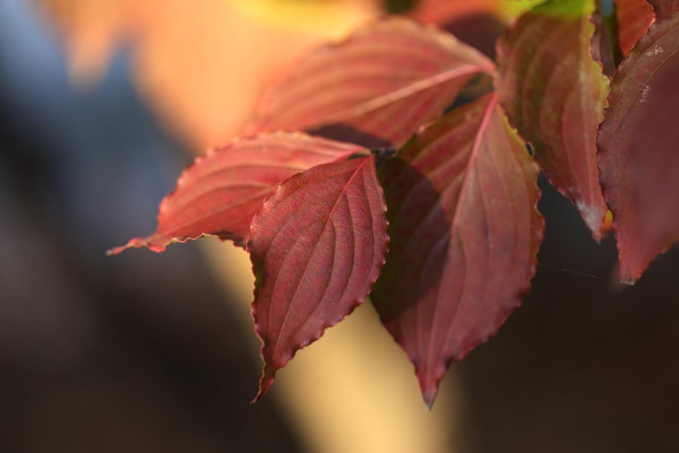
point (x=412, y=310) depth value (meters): 0.200
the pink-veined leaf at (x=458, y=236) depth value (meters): 0.198
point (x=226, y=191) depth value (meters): 0.190
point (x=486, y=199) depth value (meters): 0.196
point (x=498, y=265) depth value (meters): 0.194
